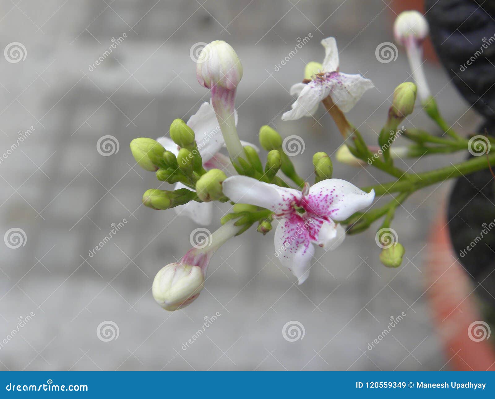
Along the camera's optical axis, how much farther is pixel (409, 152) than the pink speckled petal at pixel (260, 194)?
35 mm
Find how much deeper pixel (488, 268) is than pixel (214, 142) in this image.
49 mm
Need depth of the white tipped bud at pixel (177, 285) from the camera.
114 mm
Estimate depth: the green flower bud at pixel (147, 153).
119 mm
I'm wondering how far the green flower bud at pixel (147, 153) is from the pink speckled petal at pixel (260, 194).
23 mm
